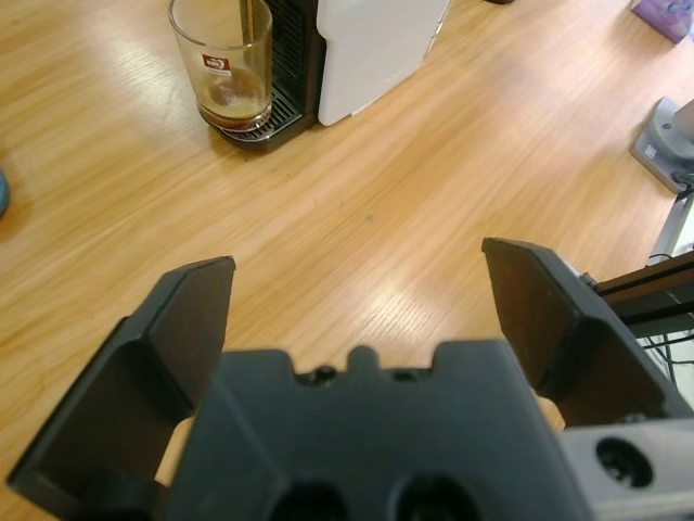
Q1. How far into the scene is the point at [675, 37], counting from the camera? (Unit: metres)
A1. 0.610

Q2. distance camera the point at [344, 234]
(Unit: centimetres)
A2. 31.8

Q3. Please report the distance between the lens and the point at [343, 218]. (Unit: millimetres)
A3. 323

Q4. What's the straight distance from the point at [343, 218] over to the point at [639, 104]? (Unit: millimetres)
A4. 558

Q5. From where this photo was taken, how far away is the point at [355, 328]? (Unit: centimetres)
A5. 29.1

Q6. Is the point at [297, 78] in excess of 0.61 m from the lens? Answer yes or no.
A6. No.

